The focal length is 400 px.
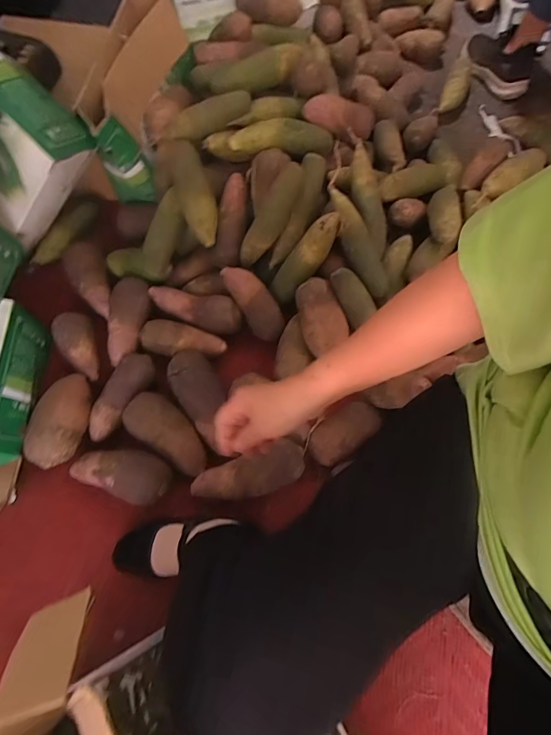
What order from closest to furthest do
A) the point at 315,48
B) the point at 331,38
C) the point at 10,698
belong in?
the point at 10,698
the point at 315,48
the point at 331,38

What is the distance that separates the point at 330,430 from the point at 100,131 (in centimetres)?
65.0

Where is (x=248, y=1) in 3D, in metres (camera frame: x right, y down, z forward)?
(-0.065, -0.886, 0.971)

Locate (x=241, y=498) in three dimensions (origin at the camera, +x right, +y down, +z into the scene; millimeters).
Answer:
(-56, 217, 663)

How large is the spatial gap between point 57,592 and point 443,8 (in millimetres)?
1690

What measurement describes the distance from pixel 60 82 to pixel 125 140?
0.312 m

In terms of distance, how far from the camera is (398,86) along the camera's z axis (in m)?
1.005

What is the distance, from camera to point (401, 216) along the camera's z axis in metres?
0.759

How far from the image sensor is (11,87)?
61.5 cm

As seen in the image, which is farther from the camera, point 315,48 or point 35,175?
point 315,48

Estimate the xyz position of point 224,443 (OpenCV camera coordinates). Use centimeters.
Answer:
(-5.8, 8.6, 45.2)

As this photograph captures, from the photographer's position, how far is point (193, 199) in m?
0.726

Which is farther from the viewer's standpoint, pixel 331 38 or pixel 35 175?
pixel 331 38

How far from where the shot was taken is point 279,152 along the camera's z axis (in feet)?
2.471

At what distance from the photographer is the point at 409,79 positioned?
1.024 m

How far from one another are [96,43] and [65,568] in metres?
1.100

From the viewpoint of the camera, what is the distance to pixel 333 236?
71.1 centimetres

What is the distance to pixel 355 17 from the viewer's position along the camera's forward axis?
1.053 metres

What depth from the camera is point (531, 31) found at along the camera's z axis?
950 mm

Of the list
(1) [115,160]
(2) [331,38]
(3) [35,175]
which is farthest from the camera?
(2) [331,38]

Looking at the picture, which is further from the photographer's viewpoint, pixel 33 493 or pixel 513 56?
pixel 513 56

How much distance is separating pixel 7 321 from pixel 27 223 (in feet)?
0.609

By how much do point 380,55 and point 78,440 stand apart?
1150 mm
